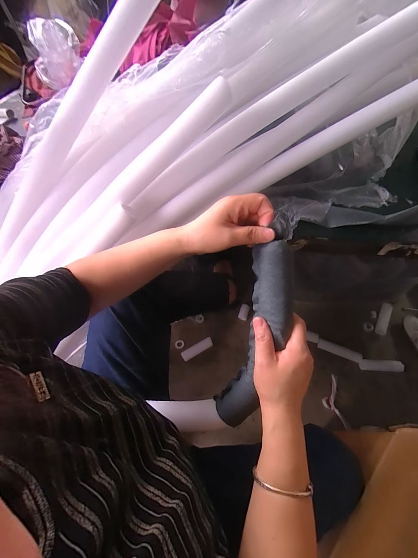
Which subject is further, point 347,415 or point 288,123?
point 347,415

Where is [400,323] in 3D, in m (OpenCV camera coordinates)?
(0.888, 0.208, 1.057)

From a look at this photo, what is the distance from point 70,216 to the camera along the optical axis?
42.9 cm

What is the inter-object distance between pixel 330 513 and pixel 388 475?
0.128 metres

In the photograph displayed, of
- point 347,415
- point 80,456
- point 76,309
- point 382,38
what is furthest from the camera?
point 347,415

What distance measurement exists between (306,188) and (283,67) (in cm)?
24.1

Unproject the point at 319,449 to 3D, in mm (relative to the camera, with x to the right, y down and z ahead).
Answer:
(223, 344, 460)

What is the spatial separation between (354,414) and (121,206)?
1.104m

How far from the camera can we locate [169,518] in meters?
0.182

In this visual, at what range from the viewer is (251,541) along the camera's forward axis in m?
0.238

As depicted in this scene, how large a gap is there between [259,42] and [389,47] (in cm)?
22.7

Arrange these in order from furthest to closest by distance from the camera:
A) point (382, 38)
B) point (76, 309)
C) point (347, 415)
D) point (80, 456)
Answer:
point (347, 415) > point (382, 38) > point (76, 309) > point (80, 456)

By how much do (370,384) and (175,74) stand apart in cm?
120.8

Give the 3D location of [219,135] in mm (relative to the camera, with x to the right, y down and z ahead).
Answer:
(19, -274, 435)

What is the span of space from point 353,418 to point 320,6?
1199 mm

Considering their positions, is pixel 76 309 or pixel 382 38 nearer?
pixel 76 309

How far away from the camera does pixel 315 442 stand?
47.2 cm

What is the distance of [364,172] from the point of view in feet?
1.864

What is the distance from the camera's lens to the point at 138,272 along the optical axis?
33.2 centimetres

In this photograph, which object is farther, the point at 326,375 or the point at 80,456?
the point at 326,375

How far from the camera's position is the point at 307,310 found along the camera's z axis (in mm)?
1059

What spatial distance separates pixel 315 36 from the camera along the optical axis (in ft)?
1.420

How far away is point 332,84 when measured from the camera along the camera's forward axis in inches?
16.66
